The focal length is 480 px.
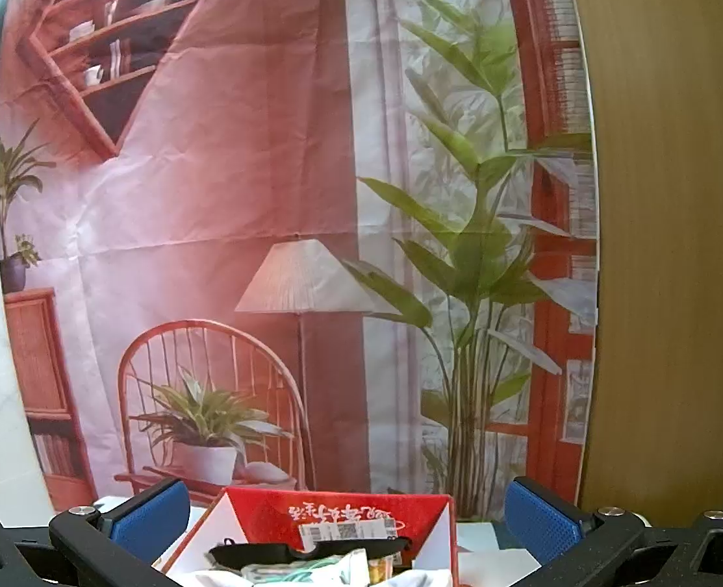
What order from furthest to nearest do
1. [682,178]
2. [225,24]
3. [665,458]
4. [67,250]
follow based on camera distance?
[67,250] → [225,24] → [665,458] → [682,178]

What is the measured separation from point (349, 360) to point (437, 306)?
0.176 metres

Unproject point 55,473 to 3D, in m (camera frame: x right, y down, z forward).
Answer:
(-0.767, 0.422, 0.976)

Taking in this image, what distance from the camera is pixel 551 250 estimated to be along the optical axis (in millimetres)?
739

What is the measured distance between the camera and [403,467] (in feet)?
2.747

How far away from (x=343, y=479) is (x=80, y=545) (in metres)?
0.855

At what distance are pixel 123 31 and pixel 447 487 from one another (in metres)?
1.099

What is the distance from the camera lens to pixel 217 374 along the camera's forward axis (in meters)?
0.868

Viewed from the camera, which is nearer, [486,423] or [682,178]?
[682,178]

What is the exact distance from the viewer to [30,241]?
900mm

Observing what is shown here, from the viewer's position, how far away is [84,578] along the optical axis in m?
0.062

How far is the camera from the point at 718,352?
590 millimetres

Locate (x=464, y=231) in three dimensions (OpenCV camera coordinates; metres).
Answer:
(0.162, -0.101, 0.761)

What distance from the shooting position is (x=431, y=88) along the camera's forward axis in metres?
0.738

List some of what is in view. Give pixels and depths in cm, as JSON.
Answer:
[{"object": "black strap", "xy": [254, 554], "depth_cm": 47.5}]

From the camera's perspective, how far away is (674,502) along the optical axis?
643 mm

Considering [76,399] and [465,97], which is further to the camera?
[76,399]

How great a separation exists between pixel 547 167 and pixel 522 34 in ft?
0.776
